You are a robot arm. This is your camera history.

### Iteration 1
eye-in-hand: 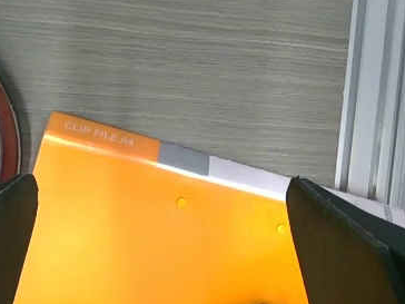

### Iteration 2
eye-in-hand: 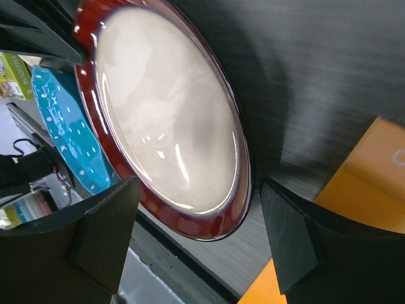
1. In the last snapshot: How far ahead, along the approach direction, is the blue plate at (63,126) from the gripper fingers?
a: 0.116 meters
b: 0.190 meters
b

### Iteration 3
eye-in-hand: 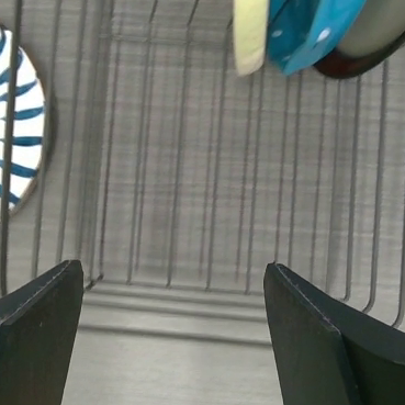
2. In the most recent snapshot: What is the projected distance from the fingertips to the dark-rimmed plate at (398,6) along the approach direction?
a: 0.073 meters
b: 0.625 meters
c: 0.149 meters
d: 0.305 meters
c
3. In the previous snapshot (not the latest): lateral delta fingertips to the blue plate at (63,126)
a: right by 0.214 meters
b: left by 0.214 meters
b
